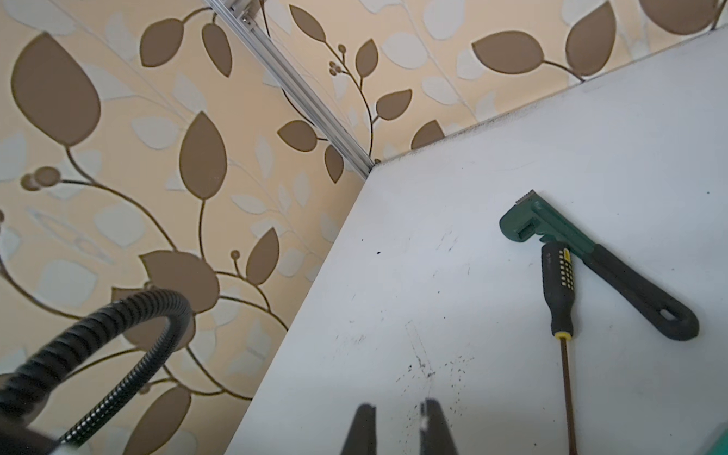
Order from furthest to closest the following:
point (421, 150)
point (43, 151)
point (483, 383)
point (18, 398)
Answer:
1. point (421, 150)
2. point (43, 151)
3. point (483, 383)
4. point (18, 398)

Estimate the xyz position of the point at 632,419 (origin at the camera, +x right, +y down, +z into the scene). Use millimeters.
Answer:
(195, 131, 251)

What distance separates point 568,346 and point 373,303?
0.28 m

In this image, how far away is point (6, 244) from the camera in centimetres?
51.3

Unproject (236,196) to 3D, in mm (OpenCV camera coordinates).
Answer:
(-236, -56, 715)

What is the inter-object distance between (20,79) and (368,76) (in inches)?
20.53

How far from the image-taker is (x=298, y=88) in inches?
31.84

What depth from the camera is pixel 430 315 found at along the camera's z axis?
45.2 cm

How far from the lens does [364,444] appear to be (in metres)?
0.08

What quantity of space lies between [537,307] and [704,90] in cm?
29.8

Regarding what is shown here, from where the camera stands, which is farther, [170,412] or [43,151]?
[170,412]

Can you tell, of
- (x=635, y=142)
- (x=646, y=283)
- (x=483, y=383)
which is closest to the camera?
(x=646, y=283)

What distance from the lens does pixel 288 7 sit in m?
0.69

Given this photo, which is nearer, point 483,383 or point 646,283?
point 646,283

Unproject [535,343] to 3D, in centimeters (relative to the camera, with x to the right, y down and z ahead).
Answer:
(16.4, 10.2, 33.6)

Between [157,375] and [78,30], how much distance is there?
50.8cm

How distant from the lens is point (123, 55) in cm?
62.3

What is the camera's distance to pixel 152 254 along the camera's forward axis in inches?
24.23

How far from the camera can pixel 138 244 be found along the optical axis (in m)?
0.60

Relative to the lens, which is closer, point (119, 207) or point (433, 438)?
point (433, 438)

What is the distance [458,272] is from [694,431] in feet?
0.87

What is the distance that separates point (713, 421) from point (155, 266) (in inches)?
26.91

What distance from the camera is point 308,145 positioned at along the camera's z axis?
0.84 meters
